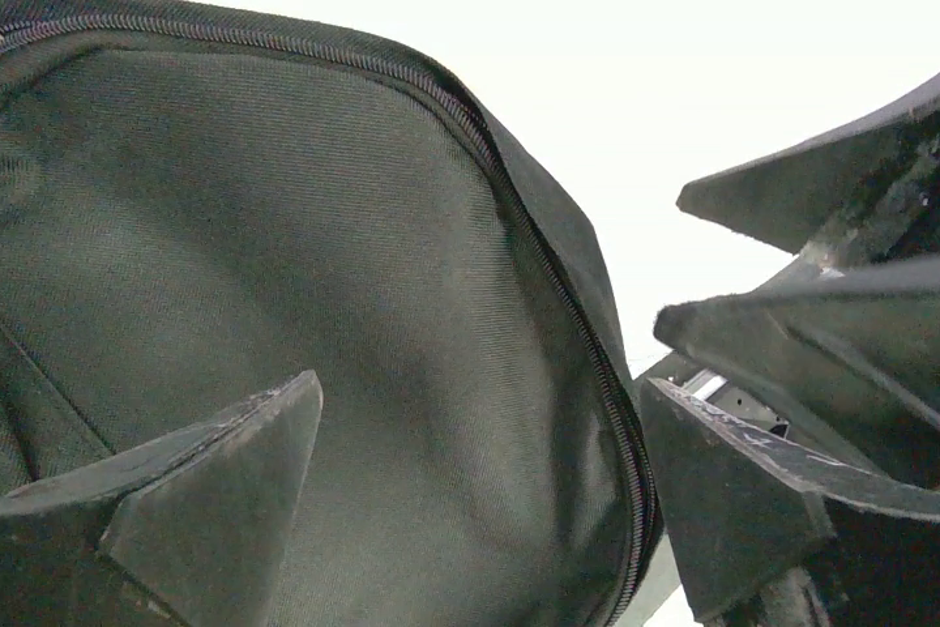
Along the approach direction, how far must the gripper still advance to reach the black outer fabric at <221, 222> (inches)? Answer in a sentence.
The approach depth from the fingertips to the black outer fabric at <221, 222> is about 3.1 in.

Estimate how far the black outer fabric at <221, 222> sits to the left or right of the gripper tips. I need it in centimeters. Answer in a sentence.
Centering the tool tip on the black outer fabric at <221, 222> calls for a sideways translation of 9.5 cm left.

